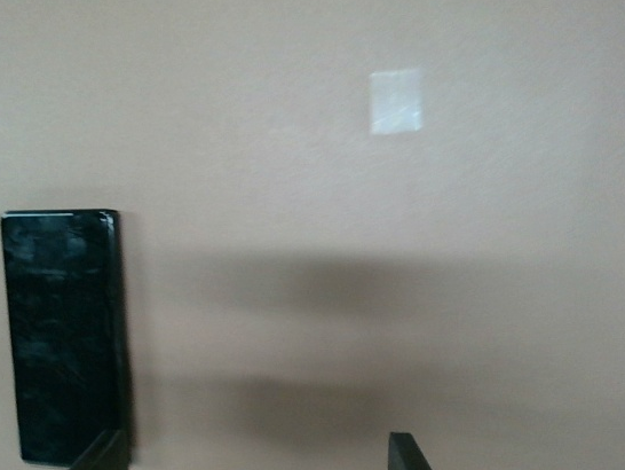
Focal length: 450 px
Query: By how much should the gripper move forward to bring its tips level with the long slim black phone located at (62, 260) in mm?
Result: approximately 93 mm
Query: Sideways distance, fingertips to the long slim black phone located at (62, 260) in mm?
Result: left: 117 mm
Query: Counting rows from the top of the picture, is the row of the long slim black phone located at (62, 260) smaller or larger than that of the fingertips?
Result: smaller
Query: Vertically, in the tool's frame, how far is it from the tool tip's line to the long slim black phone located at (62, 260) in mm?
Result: up: 62 mm
